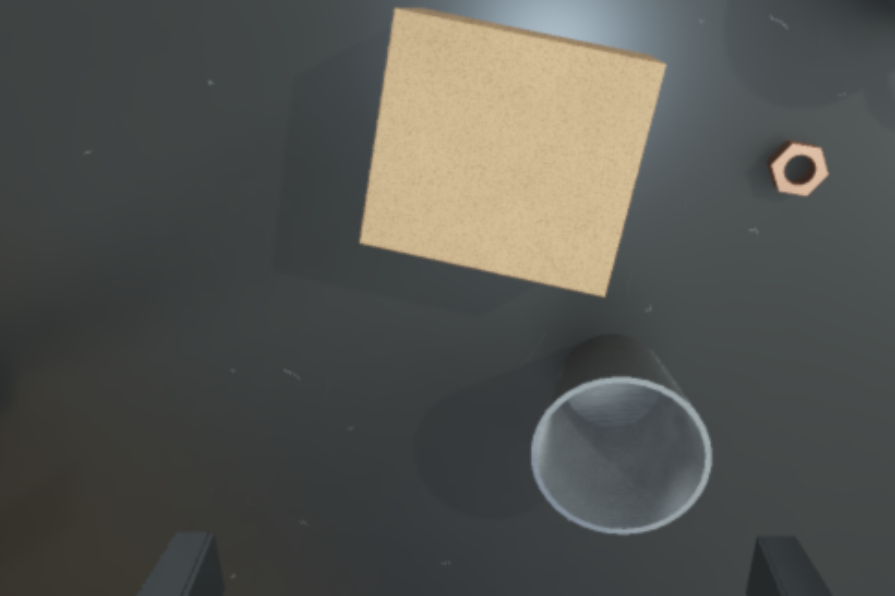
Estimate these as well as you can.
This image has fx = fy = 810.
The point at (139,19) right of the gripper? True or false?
false
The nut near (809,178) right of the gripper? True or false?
true
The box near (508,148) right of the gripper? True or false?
true
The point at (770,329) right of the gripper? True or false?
true
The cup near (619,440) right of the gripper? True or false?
true
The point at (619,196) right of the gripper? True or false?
true
